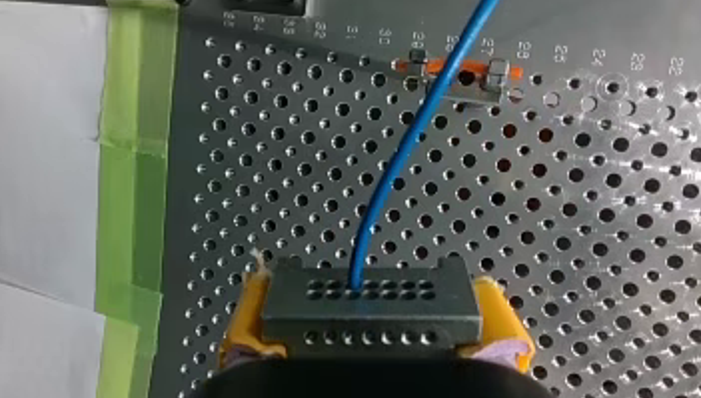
Query: Can you tell how far pixel [580, 103] is from the camera? Roughly is fine.
Result: 0.34 m
Query: Pixel [522, 137] is how far from the camera? Roughly is fine.
Result: 0.35 m
Query: Pixel [56, 295] from pixel [576, 273], distance? Roughly is fine.
Result: 0.36 m
